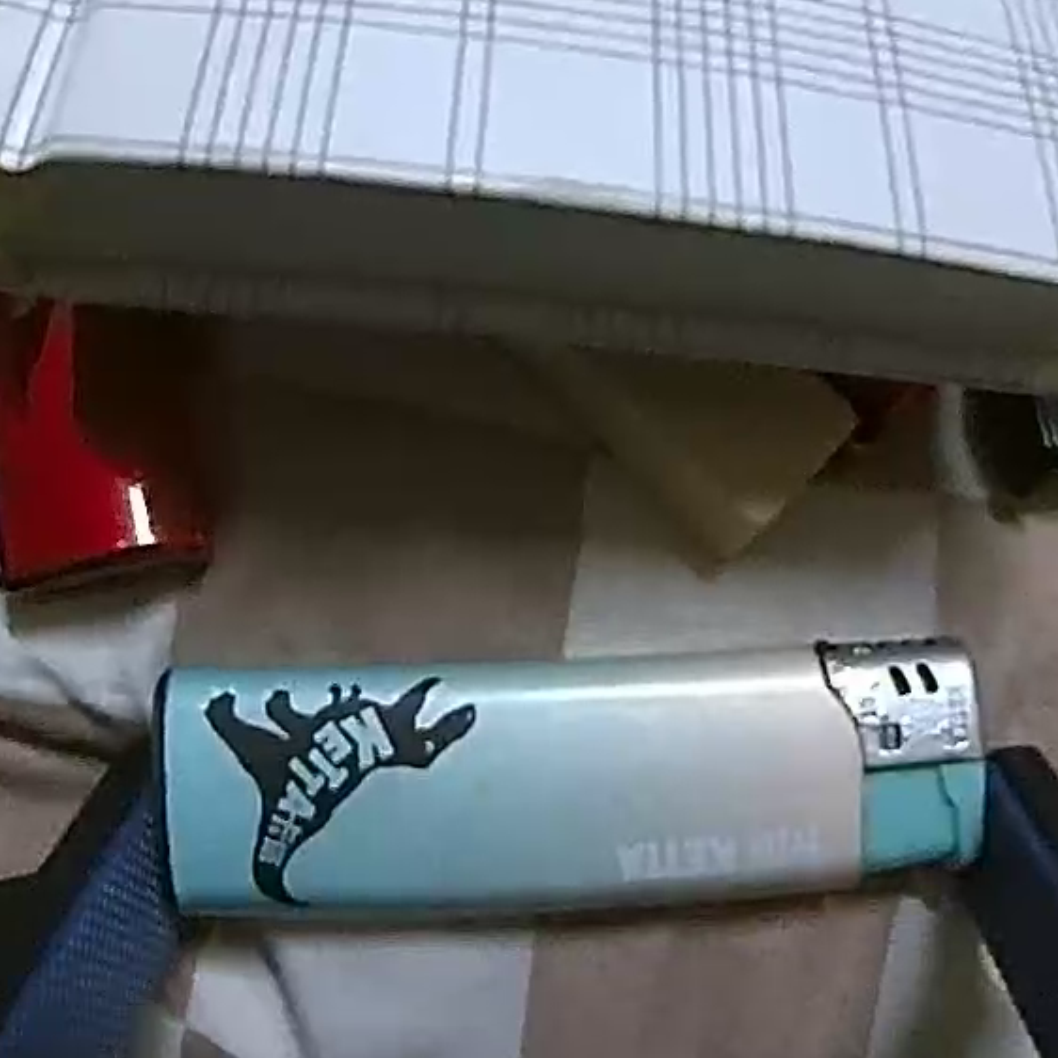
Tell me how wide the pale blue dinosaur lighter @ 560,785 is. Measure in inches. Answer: About 0.9 inches
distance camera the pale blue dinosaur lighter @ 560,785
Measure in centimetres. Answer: About 10.0 centimetres
